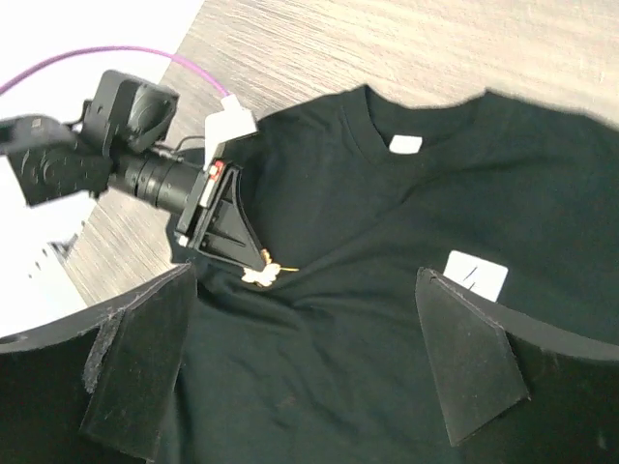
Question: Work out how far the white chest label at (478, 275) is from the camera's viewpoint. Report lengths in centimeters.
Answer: 33.6

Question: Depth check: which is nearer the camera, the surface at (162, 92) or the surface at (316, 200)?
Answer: surface at (162, 92)

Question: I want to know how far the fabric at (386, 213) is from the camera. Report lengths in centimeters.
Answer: 38.7

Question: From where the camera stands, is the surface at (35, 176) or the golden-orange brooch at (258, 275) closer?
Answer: surface at (35, 176)

